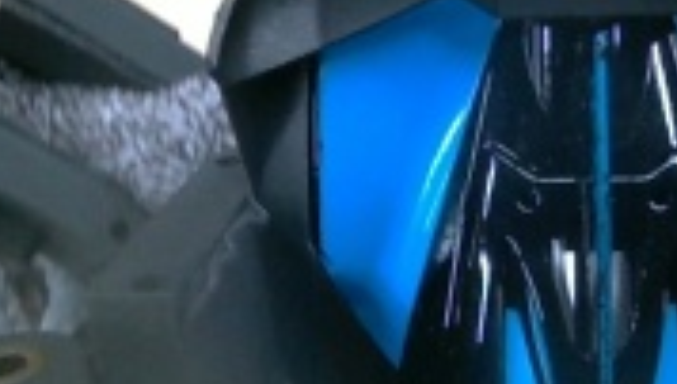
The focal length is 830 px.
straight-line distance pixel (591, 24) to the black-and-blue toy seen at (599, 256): 2.1 centimeters
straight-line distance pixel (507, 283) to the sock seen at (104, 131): 7.0 centimeters
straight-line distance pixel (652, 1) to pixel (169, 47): 8.0 centimeters
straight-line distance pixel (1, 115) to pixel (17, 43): 1.0 centimeters
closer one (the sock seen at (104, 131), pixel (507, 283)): pixel (507, 283)
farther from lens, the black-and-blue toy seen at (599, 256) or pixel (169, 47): pixel (169, 47)
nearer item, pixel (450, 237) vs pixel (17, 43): pixel (450, 237)
